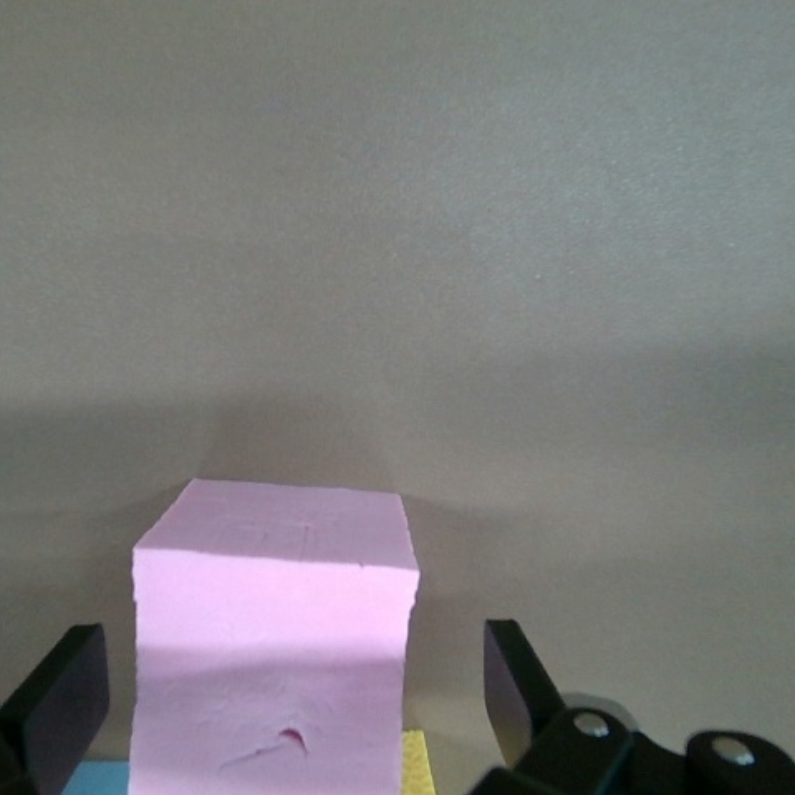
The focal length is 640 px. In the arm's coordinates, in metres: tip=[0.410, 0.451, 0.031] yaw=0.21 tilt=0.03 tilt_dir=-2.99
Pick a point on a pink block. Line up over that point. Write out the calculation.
Pink block: at (275, 655)
Where the gripper would land: (296, 633)
Gap right in the image: about -0.002 m
Gap up in the image: about 0.009 m (as if seen from straight overhead; perspective puts the point's pixel below the landing spot)
Image right, in the arm's axes = (cos(yaw), sin(yaw)) = (cos(0.21), sin(0.21)) = (0.978, 0.208)
Image up, in the arm's axes = (-sin(yaw), cos(yaw)) = (-0.208, 0.978)
Move = gap right * image right + gap up * image up = -0.002 * (0.978, 0.208) + 0.009 * (-0.208, 0.978) = (-0.004, 0.008) m
Target = tip + move = (0.410, 0.451) + (-0.004, 0.008) = (0.406, 0.459) m
Distance to move = sqrt((-0.004)^2 + 0.008^2) = 0.009 m
Lined up before moving (within 0.02 m)? 0.009 < 0.02, so yes
